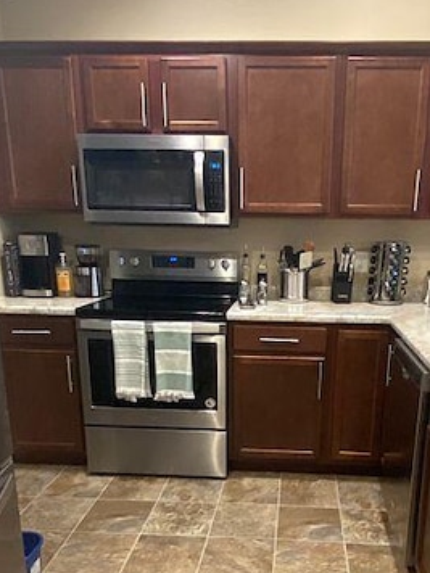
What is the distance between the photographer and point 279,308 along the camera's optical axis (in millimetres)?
3061

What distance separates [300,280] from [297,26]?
1.35m

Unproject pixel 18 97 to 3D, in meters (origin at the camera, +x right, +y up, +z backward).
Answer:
(-0.99, 0.92, -3.32)

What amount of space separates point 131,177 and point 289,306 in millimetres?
1047

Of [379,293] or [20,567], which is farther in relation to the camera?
[379,293]

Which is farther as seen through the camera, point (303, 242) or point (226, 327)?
point (303, 242)

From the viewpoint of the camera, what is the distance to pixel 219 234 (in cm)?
353

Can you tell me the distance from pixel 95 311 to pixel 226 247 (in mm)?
916

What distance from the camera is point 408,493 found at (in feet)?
6.83

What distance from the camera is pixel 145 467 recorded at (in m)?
3.03

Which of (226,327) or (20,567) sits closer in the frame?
(20,567)

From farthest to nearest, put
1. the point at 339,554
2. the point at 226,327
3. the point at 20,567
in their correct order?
the point at 226,327, the point at 339,554, the point at 20,567

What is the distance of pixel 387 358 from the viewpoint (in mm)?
2799

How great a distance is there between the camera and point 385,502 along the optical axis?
2.62 m

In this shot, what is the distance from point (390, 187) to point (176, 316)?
50.8 inches

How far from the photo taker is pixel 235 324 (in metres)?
2.93

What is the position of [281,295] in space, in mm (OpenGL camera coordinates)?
(403, -82, -3444)

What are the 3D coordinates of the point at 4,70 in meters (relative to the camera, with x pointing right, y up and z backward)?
(-1.05, 1.04, -3.31)

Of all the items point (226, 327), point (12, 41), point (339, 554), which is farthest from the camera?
point (12, 41)

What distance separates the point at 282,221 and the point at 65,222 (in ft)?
4.26

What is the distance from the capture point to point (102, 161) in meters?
3.20

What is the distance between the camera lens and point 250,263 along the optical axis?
347cm

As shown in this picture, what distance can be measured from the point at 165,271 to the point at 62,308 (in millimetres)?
659
